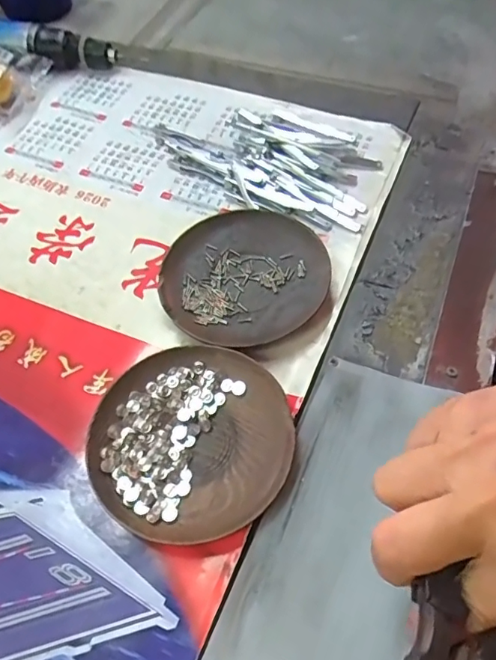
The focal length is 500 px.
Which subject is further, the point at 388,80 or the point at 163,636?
the point at 388,80

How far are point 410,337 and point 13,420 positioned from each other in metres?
0.26

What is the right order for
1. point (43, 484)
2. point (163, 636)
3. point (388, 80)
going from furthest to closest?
point (388, 80) → point (43, 484) → point (163, 636)

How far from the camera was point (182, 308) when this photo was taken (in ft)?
1.13

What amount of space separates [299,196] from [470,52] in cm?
27.8

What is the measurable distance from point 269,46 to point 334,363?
1.285ft

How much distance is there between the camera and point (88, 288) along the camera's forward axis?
0.37m

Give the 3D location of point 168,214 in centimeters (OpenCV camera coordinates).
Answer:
(-6.5, -9.4, 40.9)

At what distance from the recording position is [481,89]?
478 millimetres

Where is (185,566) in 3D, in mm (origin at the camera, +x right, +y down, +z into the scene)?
(-33, 124, 265)

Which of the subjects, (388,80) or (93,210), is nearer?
(93,210)

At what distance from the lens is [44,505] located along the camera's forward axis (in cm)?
28.7

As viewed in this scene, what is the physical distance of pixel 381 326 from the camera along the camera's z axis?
1.109 ft

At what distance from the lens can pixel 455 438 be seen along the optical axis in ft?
0.66

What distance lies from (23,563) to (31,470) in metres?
0.05

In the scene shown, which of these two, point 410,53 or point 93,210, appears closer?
point 93,210

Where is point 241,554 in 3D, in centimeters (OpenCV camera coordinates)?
(-0.3, 11.8, 26.3)

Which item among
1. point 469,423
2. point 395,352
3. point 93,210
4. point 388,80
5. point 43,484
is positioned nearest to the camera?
point 469,423

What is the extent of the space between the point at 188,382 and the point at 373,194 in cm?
21.5

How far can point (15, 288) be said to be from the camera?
1.232 ft

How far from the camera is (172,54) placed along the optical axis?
54.1 cm

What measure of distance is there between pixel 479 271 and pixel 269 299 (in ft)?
0.49

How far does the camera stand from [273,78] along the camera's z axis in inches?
20.15
